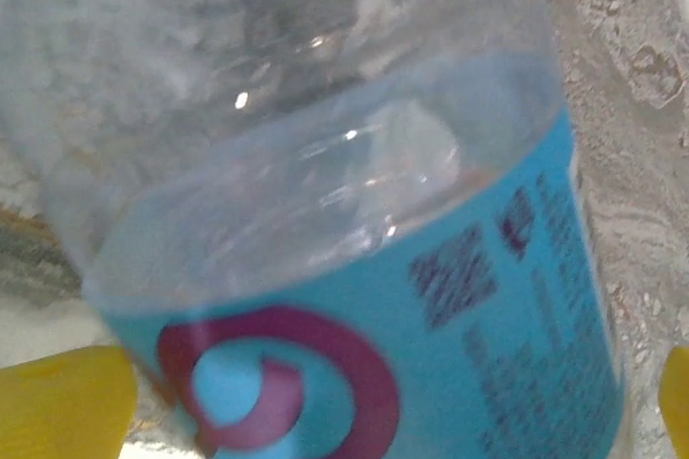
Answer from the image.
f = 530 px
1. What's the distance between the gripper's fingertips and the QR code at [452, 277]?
about 0.047 m
